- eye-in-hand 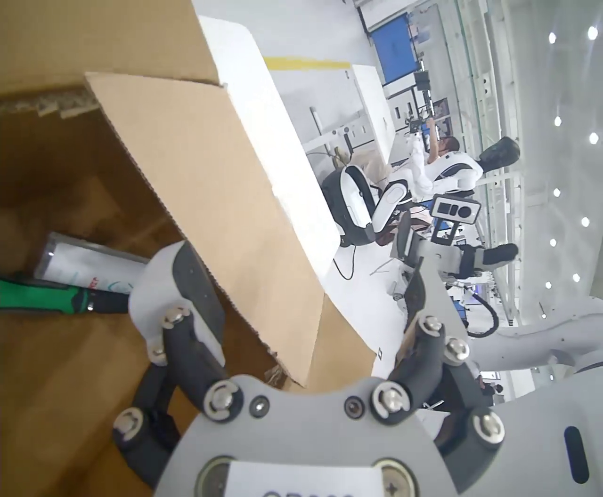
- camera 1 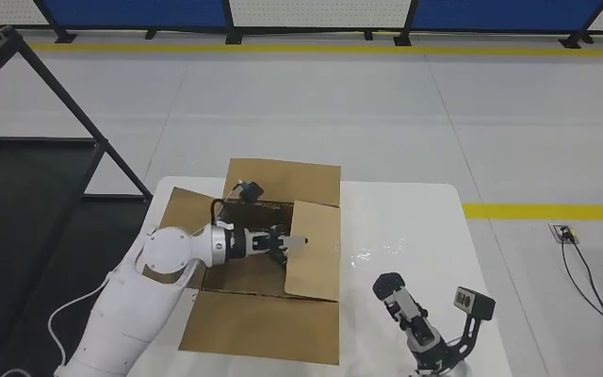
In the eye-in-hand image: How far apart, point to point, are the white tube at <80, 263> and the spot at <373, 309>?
264.6 centimetres
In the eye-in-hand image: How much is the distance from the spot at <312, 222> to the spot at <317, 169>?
159.9 centimetres
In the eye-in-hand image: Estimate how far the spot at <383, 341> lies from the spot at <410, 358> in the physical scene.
285.8 centimetres
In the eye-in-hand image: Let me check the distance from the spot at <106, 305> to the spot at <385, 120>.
195.5 centimetres
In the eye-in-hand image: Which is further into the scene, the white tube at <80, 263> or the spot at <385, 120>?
The spot at <385, 120>
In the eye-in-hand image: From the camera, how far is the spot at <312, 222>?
60.3 centimetres
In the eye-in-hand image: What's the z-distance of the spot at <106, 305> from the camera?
20.0 centimetres
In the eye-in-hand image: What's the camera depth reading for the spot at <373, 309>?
255.2 centimetres
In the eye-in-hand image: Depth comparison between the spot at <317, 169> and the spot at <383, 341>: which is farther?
The spot at <383, 341>
